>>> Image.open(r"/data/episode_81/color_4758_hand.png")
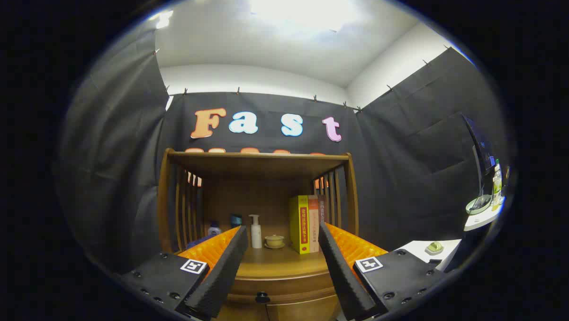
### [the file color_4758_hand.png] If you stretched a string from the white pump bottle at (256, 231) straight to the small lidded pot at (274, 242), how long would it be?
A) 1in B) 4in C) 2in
B) 4in

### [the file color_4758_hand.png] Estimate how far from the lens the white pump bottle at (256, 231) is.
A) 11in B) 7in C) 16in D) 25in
D) 25in

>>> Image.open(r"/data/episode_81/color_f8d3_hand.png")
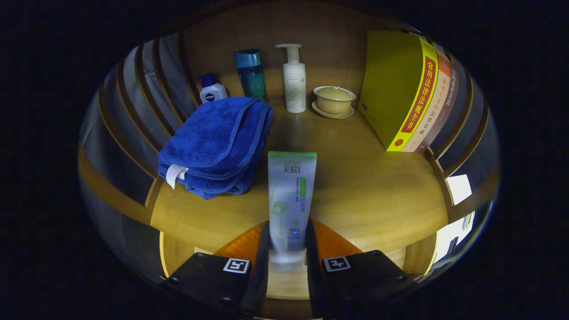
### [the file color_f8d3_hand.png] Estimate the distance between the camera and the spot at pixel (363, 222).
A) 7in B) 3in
A) 7in

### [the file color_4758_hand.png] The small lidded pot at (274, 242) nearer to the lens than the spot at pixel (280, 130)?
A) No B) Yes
B) Yes

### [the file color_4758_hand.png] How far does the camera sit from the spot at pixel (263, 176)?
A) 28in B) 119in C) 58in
A) 28in

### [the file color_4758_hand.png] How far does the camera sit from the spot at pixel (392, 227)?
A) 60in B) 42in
B) 42in

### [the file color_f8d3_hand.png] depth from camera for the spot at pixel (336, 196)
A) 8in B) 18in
A) 8in

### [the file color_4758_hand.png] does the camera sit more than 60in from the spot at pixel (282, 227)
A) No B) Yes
A) No

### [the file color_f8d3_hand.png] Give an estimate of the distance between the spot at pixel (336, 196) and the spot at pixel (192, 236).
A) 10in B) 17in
A) 10in

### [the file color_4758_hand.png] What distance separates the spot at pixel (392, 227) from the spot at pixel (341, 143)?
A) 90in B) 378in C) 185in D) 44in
D) 44in

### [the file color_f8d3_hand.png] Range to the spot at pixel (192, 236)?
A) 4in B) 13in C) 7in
C) 7in

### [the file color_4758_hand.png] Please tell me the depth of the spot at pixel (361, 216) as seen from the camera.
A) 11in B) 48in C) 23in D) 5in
B) 48in

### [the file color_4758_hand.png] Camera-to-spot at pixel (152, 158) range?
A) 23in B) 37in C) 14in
B) 37in

